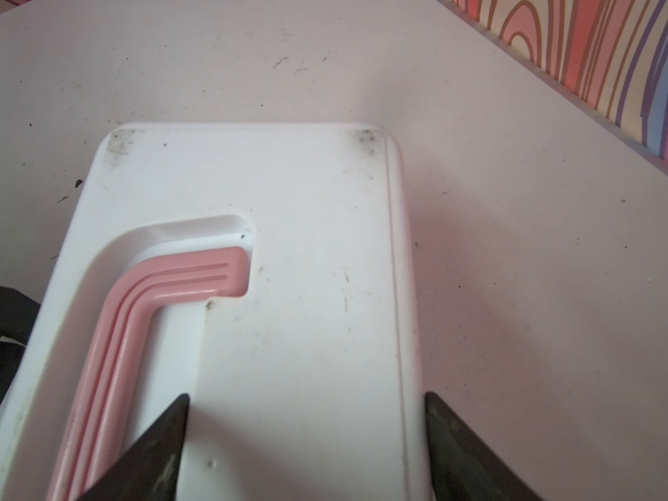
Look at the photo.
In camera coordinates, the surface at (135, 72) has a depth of 300 millimetres.
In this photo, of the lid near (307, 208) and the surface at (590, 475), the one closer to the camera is the lid near (307, 208).
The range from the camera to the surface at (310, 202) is 105 millimetres.
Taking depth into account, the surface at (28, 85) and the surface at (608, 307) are 607 millimetres apart.
